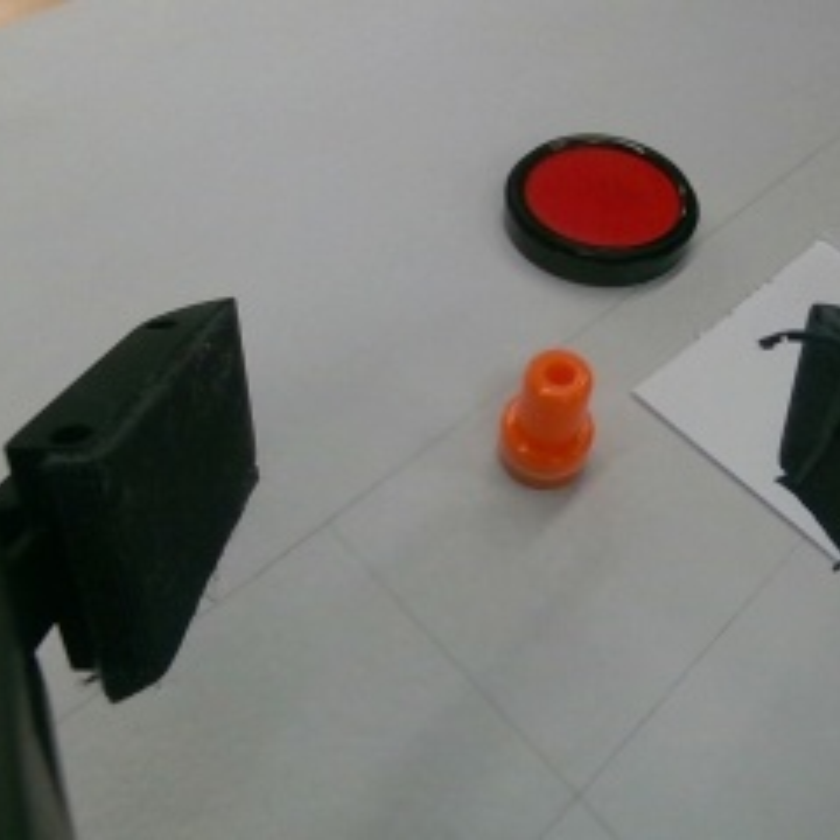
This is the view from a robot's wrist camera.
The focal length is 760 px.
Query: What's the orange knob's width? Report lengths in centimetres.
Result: approximately 2.5 cm
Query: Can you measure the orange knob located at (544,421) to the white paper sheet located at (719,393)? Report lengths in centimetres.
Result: approximately 7.1 cm
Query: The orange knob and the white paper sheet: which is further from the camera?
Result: the white paper sheet
